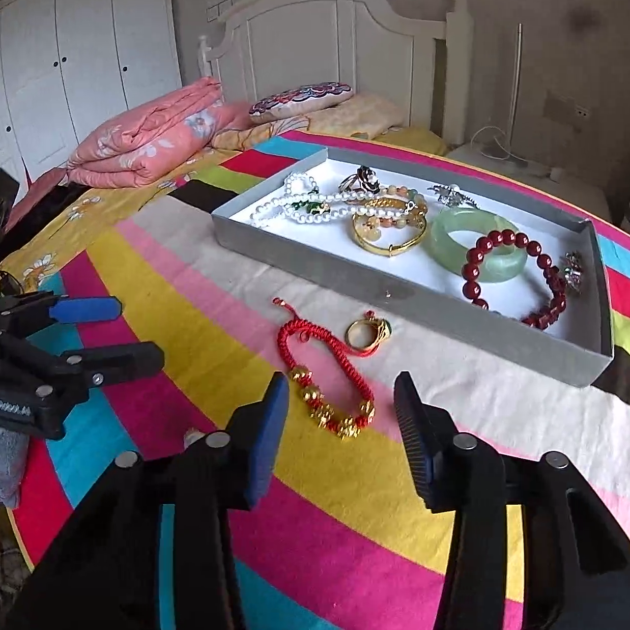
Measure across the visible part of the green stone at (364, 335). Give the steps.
Physical span ≈ 2.6 cm
Opposite edges: (349, 350), (383, 318)
Apparent span = √((383 - 349)² + (350 - 318)²) = 47 px
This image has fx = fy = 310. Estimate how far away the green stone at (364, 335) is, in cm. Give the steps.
Depth = focal length × physical span / apparent span = 310 × 2.6 / 47 = 17.1 cm
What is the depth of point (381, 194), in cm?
29.2
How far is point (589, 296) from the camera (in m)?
0.175
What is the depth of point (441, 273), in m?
0.212
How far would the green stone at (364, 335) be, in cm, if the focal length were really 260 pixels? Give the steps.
Depth = focal length × physical span / apparent span = 260 × 2.6 / 47 = 14.4 cm
